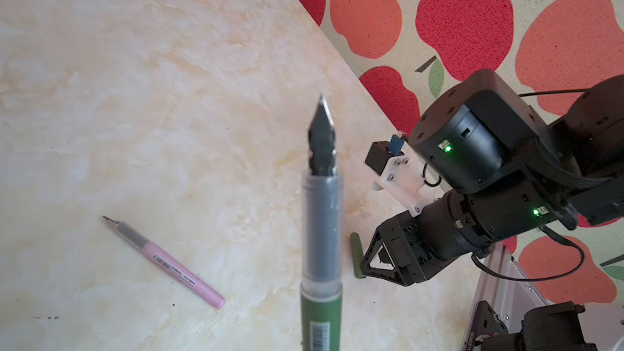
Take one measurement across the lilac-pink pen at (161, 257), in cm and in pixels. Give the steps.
True size ≈ 12.3 cm
Endpoints: (105, 216), (223, 304)
Size in the image = √((223 − 105)² + (304 − 216)²) = 147 px
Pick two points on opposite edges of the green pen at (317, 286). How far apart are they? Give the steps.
True size ≈ 1.0 cm
Endpoints: (301, 286), (341, 286)
Size in the image = 341 − 301 = 40 px
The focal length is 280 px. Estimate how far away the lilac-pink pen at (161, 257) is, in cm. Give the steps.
Distance = focal length × true size / size in the image = 280 × 12.3 / 147 = 23.4 cm
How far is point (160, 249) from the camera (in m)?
0.250
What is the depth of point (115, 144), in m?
0.274
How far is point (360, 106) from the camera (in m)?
0.557
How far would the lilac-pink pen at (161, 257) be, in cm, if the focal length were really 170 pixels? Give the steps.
Distance = focal length × true size / size in the image = 170 × 12.3 / 147 = 14.2 cm
